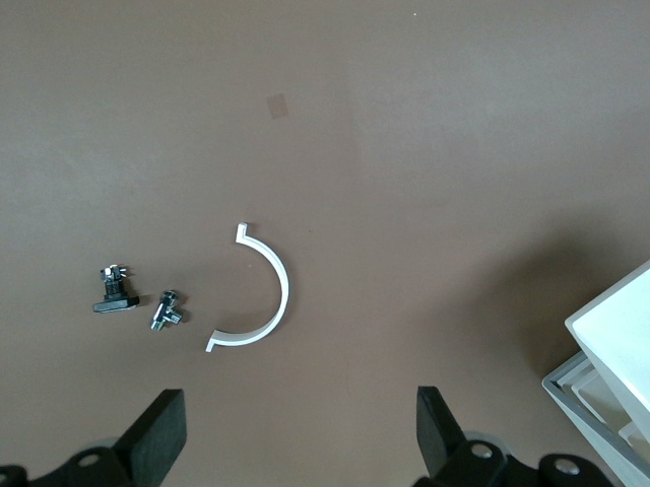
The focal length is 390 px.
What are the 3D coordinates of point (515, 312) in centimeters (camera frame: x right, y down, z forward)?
(27.9, 9.7, 58.3)

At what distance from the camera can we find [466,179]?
1.794 ft

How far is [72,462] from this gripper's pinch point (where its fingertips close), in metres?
0.08

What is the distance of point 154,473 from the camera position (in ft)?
0.41

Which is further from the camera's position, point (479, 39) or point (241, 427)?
point (241, 427)

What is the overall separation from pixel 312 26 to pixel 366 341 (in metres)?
0.44

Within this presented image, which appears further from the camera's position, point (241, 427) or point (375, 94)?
point (241, 427)

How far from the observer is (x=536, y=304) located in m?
0.58

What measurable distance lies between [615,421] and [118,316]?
68.3cm

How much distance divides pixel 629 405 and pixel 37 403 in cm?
76.6

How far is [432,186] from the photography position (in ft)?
1.80

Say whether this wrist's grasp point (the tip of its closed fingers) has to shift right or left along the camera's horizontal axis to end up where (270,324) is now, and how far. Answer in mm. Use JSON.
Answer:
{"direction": "left", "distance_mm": 72}

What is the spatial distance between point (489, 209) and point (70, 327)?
2.073 feet

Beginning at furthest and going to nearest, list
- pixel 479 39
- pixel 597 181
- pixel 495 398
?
pixel 495 398
pixel 597 181
pixel 479 39

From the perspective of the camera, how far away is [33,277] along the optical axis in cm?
56.2

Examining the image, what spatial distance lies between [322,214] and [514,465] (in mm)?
465

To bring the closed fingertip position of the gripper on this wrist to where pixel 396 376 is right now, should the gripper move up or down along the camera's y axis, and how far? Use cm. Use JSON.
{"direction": "down", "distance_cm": 13.5}

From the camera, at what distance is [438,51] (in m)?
0.52

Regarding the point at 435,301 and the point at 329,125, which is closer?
the point at 329,125

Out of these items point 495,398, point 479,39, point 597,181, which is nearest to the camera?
point 479,39

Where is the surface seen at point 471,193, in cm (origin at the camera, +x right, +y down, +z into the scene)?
(20.1, -7.7, 55.1)

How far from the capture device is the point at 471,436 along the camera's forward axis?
61.6 centimetres

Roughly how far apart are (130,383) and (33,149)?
360 mm

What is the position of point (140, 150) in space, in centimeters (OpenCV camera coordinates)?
(-25.5, -13.3, 53.3)

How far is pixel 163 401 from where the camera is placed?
138mm

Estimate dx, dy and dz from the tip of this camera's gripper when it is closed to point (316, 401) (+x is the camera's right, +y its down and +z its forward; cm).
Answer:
(-0.8, 17.4, 44.0)

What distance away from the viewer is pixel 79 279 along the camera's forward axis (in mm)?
564
